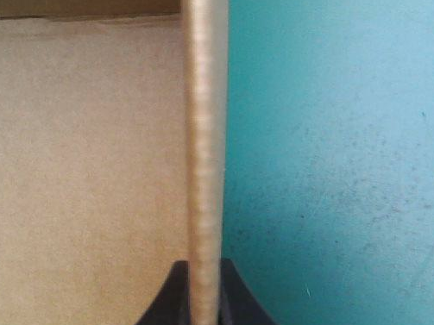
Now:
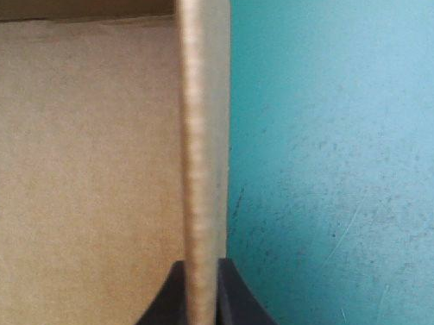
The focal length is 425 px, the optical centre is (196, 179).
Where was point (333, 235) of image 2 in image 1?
[302, 216]
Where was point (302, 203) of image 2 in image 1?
[274, 186]
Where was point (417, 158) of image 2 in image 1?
[383, 143]
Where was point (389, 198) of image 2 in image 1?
[355, 181]
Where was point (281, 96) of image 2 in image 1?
[259, 82]
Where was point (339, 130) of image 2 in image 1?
[312, 116]
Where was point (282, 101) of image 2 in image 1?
[260, 87]
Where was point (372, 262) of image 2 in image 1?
[336, 242]
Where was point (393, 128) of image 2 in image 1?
[362, 114]
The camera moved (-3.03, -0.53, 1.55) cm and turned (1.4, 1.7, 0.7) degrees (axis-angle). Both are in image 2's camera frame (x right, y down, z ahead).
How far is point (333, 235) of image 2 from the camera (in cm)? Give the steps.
Same point in image 1: (302, 216)
Lens distortion: small
Corrected for the turn = (302, 216) rotated by (-1.4, -1.7, -0.7) degrees = (289, 225)
Disparity in x = 289 - 333 = -44 px
Pixels from centre = 289 - 196 = 93 px
Depth = (focal length * move right - pixels from centre * move ahead) / disparity = (425 * (-3.03) - 93 * 1.55) / (-44) = (-1287.75 - 144.15) / (-44) = -1431.9 / (-44) = 32.5 cm
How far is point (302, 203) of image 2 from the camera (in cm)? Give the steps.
Same point in image 1: (274, 186)
Lens distortion: small
Corrected for the turn = (274, 186) rotated by (-1.4, -1.7, -0.7) degrees = (261, 195)
Disparity in x = 261 - 302 = -41 px
Pixels from centre = 261 - 196 = 65 px
Depth = (focal length * move right - pixels from centre * move ahead) / disparity = (425 * (-3.03) - 65 * 1.55) / (-41) = (-1287.75 - 100.75) / (-41) = -1388.5 / (-41) = 33.9 cm
